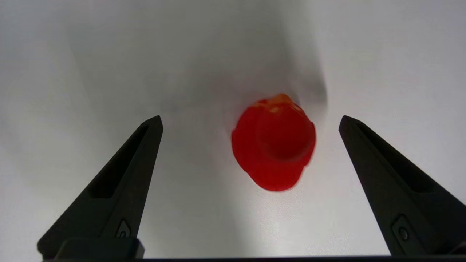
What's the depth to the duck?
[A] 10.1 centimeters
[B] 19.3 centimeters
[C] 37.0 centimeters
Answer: A
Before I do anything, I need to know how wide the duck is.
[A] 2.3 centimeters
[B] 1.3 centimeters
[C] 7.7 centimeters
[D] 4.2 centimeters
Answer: D
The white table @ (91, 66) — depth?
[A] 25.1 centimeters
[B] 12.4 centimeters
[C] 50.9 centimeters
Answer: B
